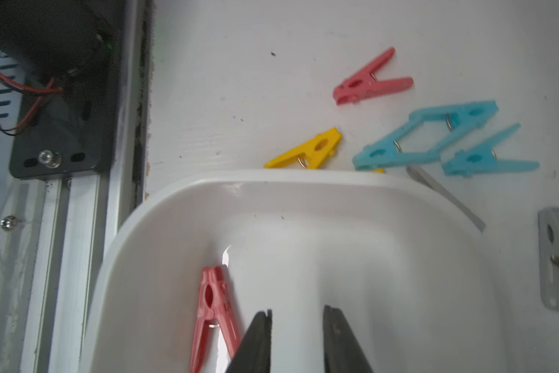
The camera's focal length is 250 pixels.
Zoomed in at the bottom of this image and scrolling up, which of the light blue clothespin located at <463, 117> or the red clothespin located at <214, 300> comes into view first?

The red clothespin.

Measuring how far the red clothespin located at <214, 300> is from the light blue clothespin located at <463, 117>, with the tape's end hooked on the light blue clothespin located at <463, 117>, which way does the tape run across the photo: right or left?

Left.

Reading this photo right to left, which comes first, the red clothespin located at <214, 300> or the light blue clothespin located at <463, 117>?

The light blue clothespin.

